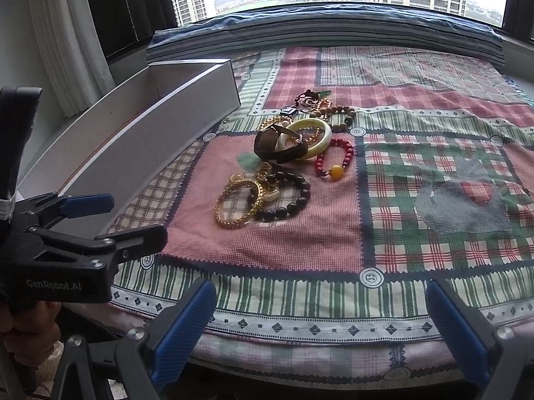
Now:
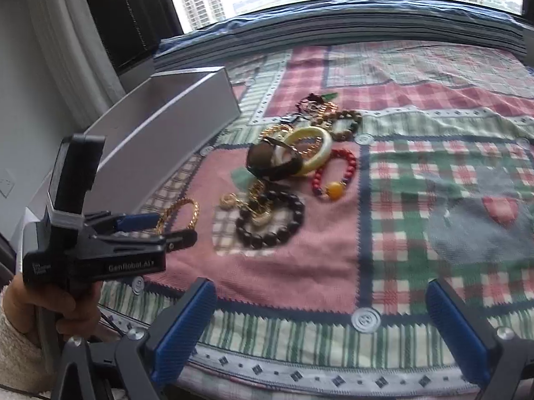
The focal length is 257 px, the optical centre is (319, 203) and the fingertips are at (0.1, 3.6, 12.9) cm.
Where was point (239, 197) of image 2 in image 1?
[247, 177]
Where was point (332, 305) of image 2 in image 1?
[341, 266]
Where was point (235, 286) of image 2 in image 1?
[250, 253]
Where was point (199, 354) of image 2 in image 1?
[217, 319]
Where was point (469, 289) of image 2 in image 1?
[454, 253]
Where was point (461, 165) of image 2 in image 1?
[442, 156]
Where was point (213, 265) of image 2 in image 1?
[227, 236]
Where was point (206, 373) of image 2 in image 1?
[224, 337]
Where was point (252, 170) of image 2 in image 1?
[260, 154]
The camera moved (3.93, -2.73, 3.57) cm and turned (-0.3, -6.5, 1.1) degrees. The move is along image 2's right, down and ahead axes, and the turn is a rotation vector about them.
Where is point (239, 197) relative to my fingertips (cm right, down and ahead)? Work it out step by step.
In image 1: (247, 177)
Lens distortion: small
With the camera's turn undone = (247, 177) rotated by (0.3, 6.5, -1.1) degrees = (277, 177)
Shift in x = 277 − 239 = 38 px
Pixels from centre = 277 − 319 = -42 px
Depth = (focal length × move right − pixels from centre × move ahead) ÷ shift = (257 × 3.93 − (-42) × 3.57) ÷ 38 = (1010.01 − (-149.94)) ÷ 38 = 1159.95 ÷ 38 = 30.5 cm
Right of the camera ≈ -9.9 cm
Down from the camera ≈ -0.8 cm
Offset = (right, down, depth) − fingertips = (-9.9, -0.8, 30.5) − (0.1, 3.6, 12.9) = (-10.0, -4.4, 17.6) cm
Is that point where the fingertips would close? no
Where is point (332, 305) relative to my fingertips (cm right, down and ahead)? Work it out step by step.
In image 1: (341, 266)
Lens distortion: small
With the camera's turn undone = (341, 266) rotated by (0.3, 6.5, -1.1) degrees = (372, 265)
Shift in x = 372 − 332 = 40 px
Pixels from centre = 372 − 319 = 53 px
Depth = (focal length × move right − pixels from centre × move ahead) ÷ shift = (257 × 3.93 − 53 × 3.57) ÷ 40 = (1010.01 − 189.21) ÷ 40 = 820.8 ÷ 40 = 20.5 cm
Right of the camera ≈ 1.1 cm
Down from the camera ≈ 8.6 cm
Offset = (right, down, depth) − fingertips = (1.1, 8.6, 20.5) − (0.1, 3.6, 12.9) = (1.0, 5.0, 7.6) cm
Is that point where the fingertips would close? no
